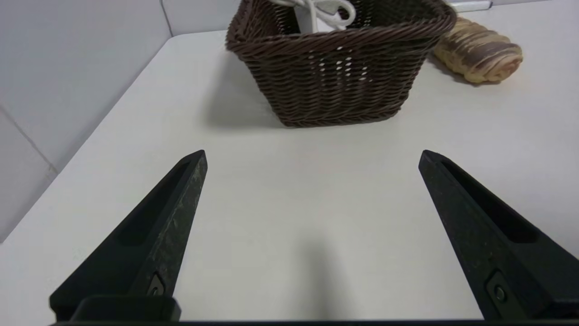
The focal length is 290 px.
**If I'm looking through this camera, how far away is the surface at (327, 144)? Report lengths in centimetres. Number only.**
31

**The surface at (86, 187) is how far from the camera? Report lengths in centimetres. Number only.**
30

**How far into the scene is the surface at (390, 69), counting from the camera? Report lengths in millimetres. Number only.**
261

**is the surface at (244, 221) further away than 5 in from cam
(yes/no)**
yes

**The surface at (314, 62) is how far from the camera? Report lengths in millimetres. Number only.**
250

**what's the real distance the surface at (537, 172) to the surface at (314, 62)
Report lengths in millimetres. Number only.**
223

